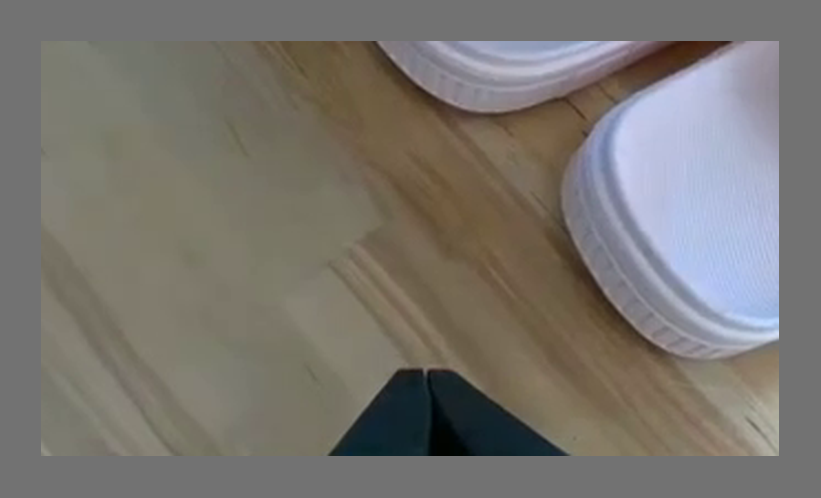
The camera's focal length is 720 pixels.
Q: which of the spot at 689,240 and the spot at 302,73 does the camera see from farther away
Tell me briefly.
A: That would be the spot at 302,73.
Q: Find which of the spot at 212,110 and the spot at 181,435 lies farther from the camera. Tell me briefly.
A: That's the spot at 212,110.
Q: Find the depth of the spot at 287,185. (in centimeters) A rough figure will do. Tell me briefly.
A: It's roughly 20 centimeters from the lens.
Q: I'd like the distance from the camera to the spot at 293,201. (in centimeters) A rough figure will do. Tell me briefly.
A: Its depth is about 20 centimeters.
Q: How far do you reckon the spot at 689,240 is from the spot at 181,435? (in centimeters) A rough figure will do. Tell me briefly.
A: Around 14 centimeters, point to point.
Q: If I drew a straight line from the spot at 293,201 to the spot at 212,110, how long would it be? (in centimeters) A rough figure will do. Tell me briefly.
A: Around 4 centimeters.
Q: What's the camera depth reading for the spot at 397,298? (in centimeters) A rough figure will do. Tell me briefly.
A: 20 centimeters from the camera.
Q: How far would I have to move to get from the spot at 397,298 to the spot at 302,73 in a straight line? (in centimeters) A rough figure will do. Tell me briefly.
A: Around 8 centimeters.
